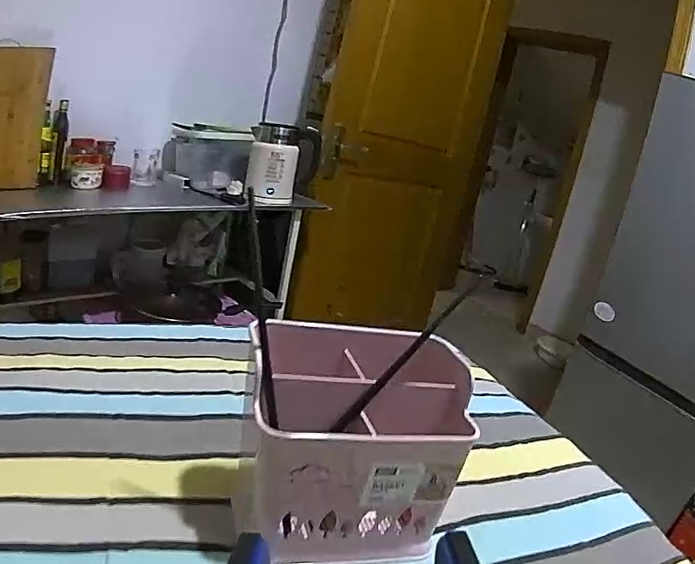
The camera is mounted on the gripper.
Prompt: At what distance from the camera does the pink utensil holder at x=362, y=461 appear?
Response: 30.2cm

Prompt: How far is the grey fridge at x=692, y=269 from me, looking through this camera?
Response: 107.2cm

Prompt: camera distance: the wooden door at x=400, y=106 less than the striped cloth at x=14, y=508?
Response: no

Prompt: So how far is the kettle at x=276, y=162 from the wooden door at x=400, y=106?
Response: 60.6cm

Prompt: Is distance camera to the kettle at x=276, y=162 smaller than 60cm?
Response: no

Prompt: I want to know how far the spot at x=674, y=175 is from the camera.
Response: 109.6cm

